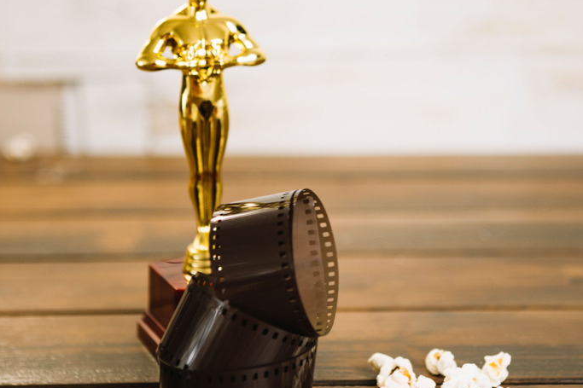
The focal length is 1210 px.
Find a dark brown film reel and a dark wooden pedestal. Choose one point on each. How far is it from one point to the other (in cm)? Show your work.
Dark brown film reel: at (222, 335), depth: about 46.0 cm
Dark wooden pedestal: at (160, 300), depth: about 54.6 cm
Offset in the image plane: about 3.9 cm
Depth offset = 54.6 - 46.0 = 8.6 cm
Total distance = sqrt(offset in the image plane^2 + depth offset^2) = sqrt(3.9^2 + 8.6^2) = 9.4 cm
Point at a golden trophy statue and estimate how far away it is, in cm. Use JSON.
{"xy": [199, 130], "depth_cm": 53.1}
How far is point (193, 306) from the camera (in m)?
0.47
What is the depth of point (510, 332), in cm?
57.5
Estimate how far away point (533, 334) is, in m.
0.57
